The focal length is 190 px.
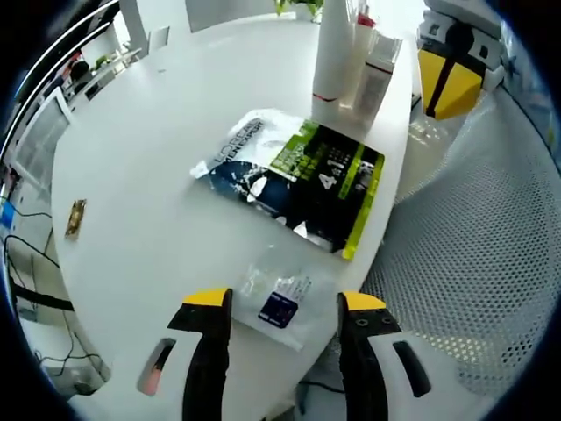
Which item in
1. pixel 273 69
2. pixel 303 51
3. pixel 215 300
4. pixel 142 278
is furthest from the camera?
pixel 303 51

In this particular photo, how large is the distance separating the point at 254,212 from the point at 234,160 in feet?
0.183

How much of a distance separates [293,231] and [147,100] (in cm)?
37.3

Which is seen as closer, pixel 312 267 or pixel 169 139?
pixel 312 267

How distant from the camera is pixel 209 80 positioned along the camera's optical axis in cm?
24.8

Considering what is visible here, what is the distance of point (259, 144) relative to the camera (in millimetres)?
172

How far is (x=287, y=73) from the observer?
0.818ft

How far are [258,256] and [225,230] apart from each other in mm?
34

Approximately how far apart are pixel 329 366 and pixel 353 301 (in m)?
0.069

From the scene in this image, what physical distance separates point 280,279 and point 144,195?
0.160 metres

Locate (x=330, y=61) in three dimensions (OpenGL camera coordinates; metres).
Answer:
(0.041, 0.131, -0.122)

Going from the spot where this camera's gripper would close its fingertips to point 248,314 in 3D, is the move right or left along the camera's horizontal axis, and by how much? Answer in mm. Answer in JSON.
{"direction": "left", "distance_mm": 23}

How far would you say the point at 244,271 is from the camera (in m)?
0.129

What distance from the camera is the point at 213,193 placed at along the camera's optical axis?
15.4cm

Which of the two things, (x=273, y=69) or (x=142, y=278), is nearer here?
(x=142, y=278)

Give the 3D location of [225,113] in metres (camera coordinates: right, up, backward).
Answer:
(-0.072, 0.120, -0.200)

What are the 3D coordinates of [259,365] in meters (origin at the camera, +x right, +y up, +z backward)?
(-0.018, -0.113, -0.100)

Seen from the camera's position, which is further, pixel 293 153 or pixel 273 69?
pixel 273 69

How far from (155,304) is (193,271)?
0.051 metres

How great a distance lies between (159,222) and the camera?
143mm

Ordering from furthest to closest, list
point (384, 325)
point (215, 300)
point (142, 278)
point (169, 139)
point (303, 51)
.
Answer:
point (303, 51), point (169, 139), point (142, 278), point (215, 300), point (384, 325)

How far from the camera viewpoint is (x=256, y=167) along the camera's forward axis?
161 mm

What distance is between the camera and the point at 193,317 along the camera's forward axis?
7.2 cm

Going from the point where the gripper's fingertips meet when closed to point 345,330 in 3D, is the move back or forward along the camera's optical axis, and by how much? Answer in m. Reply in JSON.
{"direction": "back", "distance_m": 0.055}

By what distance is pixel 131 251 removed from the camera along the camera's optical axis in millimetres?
130

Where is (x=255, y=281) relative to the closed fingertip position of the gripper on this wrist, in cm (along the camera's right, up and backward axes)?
(-1.8, 0.0, -0.2)

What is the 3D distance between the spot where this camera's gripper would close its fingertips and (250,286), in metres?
0.022
